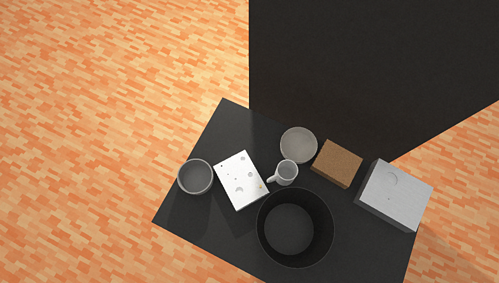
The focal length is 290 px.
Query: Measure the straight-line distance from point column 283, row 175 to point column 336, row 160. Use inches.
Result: 7
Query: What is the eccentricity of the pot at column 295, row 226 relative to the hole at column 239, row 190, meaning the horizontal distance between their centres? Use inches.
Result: 8
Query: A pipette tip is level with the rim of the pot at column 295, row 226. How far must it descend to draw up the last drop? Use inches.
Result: 6
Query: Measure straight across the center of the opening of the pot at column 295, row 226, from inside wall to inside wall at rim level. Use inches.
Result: 9
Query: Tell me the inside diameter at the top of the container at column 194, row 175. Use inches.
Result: 4
